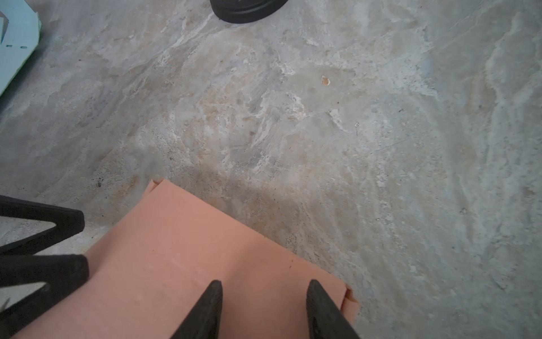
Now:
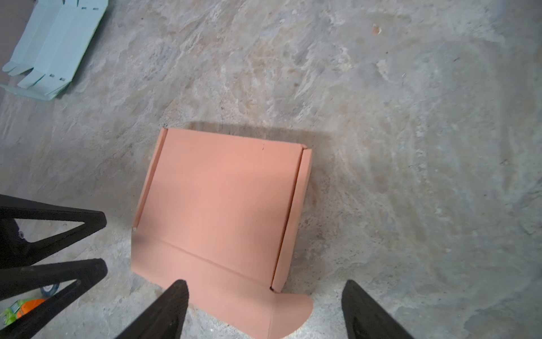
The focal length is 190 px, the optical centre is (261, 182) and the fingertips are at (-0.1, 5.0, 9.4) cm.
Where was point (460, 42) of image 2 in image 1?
[401, 95]
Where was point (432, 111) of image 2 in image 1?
[388, 160]
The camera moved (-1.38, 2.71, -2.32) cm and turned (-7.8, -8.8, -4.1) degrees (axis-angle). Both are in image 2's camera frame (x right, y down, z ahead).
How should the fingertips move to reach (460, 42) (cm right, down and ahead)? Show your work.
In image 1: (401, 95)
Lens distortion: small, but non-square pixels can throw off triangulation
Depth: about 16.1 cm
Right of the camera: about 16.8 cm
Down from the camera: about -11.0 cm
Offset = (right, down, depth) - fingertips = (16.8, -11.0, 16.1) - (-0.1, 5.0, 9.4) = (16.9, -16.0, 6.7) cm
Between the fingers? no
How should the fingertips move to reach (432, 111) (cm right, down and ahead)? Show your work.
In image 1: (388, 160)
Lens distortion: small, but non-square pixels can throw off triangulation
Depth: about 15.8 cm
Right of the camera: about 14.3 cm
Down from the camera: about -5.5 cm
Offset = (right, down, depth) - fingertips = (14.3, -5.5, 15.8) - (-0.1, 5.0, 9.4) = (14.4, -10.5, 6.4) cm
Between the fingers? no
